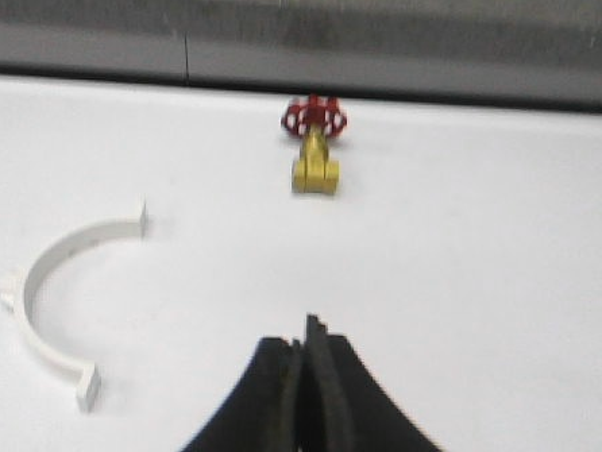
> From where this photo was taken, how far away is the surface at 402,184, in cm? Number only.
51.5
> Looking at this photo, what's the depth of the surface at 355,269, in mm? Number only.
453
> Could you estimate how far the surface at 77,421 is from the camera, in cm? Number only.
36.6
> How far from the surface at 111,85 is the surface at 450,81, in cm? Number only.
29.2
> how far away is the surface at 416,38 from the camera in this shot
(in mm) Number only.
537
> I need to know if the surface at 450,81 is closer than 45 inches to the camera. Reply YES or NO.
YES
